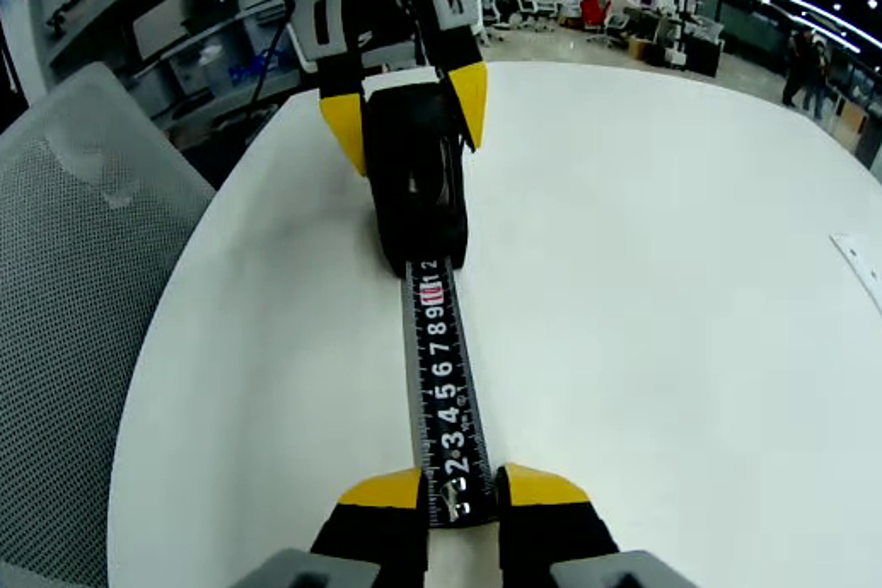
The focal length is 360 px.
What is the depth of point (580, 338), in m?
0.162
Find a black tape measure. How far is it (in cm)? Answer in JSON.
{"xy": [458, 471], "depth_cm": 11.6}
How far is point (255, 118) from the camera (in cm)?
122.6
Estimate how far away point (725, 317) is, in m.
0.164
